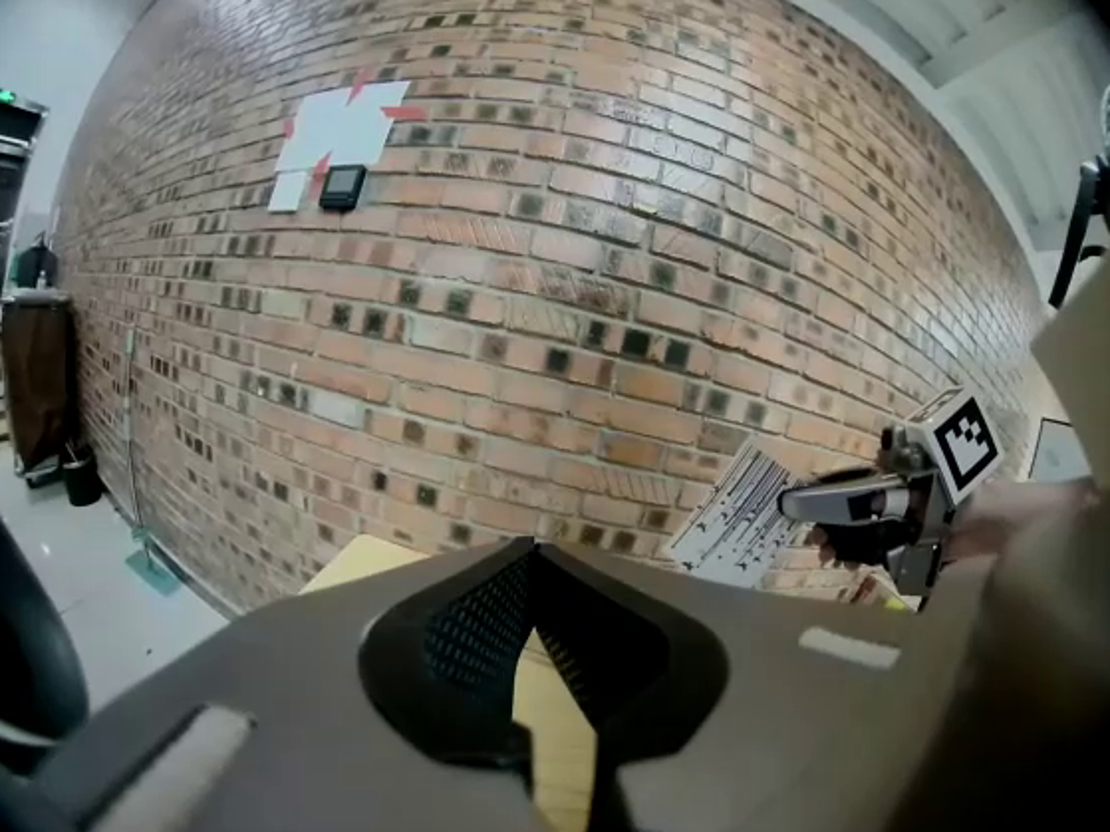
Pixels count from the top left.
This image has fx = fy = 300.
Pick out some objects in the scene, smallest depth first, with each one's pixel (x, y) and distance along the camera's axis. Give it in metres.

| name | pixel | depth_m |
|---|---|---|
| white printed paper sheet | [735, 537] | 0.230 |
| black square device | [342, 187] | 0.446 |
| white paper | [288, 189] | 0.458 |

